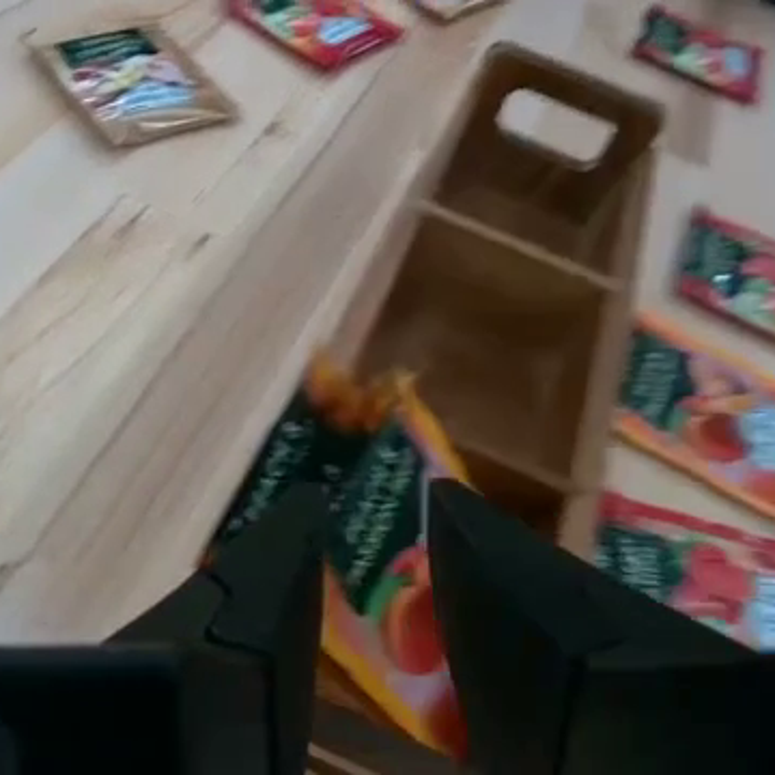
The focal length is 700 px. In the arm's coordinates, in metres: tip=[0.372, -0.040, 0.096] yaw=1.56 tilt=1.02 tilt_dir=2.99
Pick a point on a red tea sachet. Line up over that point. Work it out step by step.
Red tea sachet: pixel (709, 575)
Spot straight below the gripper: (331, 592)
Error right in the image ≈ 0.135 m
Error up in the image ≈ 0.036 m
Image right, in the arm's axes = (cos(yaw), sin(yaw)) = (cos(1.56), sin(1.56)) = (0.011, 1.000)
Image up, in the arm's axes = (-sin(yaw), cos(yaw)) = (-1.000, 0.011)
Move = error right × image right + error up × image up = 0.135 × (0.011, 1.000) + 0.036 × (-1.000, 0.011) = (-0.035, 0.135) m
Goal = tip + move = (0.372, -0.040) + (-0.035, 0.135) = (0.337, 0.095) m
Distance to move = √((-0.035)² + 0.135²) = 0.139 m
Lined up already (within 0.02 m)? 0.139 ≥ 0.02, so no
